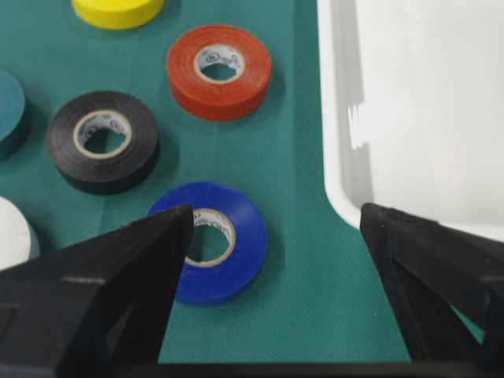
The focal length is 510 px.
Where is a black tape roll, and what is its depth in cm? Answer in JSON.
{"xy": [111, 172], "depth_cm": 31.8}
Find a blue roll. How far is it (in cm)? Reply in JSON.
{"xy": [12, 102], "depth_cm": 33.7}
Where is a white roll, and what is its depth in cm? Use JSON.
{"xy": [18, 238], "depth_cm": 29.5}
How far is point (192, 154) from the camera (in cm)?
35.0
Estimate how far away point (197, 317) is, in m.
0.301
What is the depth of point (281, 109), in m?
0.372
